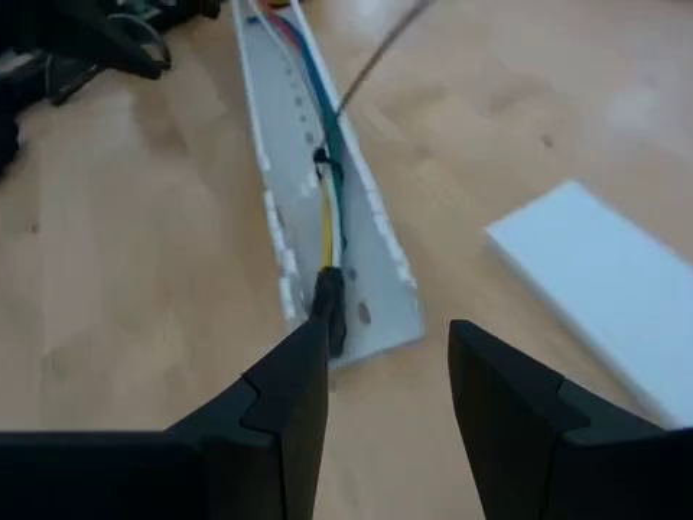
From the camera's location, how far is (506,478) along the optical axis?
0.076m

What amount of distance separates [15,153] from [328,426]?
0.449m

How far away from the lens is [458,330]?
100mm

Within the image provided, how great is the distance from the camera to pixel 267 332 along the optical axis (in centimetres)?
24.3

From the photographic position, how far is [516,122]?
29.5 centimetres

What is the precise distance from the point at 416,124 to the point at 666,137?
0.472 feet

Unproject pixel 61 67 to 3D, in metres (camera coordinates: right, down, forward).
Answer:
(-0.318, -0.215, 0.514)

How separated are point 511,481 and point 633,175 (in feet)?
0.732

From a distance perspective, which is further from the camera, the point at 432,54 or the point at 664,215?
the point at 432,54

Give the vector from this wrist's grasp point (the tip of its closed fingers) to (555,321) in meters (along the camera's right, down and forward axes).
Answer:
(0.082, 0.008, 0.096)

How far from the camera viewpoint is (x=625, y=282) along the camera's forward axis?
20.7cm

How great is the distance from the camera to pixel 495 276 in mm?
228

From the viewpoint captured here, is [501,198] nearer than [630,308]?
No

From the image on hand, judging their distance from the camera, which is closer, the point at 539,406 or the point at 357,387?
the point at 539,406

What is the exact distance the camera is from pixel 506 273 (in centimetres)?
22.7

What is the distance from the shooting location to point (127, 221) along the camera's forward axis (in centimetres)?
34.2

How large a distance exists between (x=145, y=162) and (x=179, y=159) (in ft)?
0.116

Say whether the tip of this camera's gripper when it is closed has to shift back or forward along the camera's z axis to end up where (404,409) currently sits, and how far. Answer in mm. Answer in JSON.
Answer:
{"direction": "forward", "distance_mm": 89}

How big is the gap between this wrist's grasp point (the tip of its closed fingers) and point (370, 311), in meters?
0.124

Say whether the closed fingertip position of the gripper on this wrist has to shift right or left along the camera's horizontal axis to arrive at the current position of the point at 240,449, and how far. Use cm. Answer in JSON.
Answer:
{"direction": "left", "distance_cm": 1.9}

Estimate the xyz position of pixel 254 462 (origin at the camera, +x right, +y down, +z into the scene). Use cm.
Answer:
(-1.0, 2.2, 5.0)

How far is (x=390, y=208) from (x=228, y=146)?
16.2 cm

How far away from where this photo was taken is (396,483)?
18.1cm

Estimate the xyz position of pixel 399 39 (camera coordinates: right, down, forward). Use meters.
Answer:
(0.045, -0.188, 0.402)

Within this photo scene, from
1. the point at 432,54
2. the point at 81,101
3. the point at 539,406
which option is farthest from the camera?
the point at 81,101

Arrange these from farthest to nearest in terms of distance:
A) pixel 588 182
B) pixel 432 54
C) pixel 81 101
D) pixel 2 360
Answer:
pixel 81 101 > pixel 432 54 > pixel 2 360 > pixel 588 182

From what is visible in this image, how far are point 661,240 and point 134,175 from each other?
1.193ft
